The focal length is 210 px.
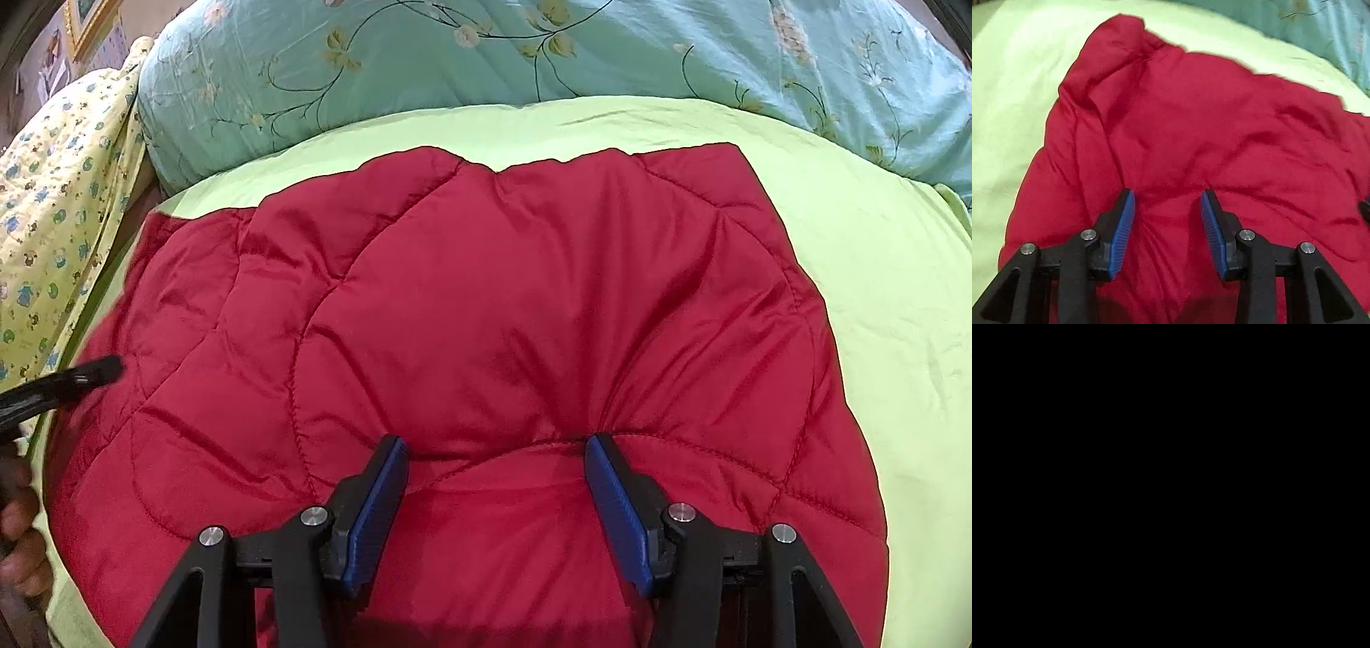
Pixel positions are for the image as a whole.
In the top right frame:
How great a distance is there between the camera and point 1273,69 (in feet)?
1.115

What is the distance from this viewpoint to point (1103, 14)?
0.280 metres

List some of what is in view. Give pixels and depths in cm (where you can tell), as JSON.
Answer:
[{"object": "red quilted padded garment", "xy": [1194, 140], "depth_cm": 13.3}, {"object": "light green sheet", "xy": [974, 122]}]

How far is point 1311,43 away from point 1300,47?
37mm

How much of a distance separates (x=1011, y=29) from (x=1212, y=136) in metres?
0.373

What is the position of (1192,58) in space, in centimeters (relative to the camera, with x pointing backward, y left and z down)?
(-16.1, -1.8, -8.6)

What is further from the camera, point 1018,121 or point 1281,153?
point 1018,121

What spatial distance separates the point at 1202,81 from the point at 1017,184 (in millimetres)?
188

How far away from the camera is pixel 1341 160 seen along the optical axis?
16.1 centimetres

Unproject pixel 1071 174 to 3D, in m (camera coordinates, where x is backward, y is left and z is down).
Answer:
(-0.111, 0.057, 0.008)

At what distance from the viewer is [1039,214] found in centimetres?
9.9

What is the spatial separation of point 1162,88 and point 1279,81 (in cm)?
12.8

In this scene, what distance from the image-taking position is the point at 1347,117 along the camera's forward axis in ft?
0.619

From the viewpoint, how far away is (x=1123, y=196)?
0.105m

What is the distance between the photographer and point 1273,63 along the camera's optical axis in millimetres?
351

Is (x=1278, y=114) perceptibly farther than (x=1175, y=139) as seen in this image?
Yes

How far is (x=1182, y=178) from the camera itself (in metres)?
0.124

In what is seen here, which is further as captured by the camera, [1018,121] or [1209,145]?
[1018,121]
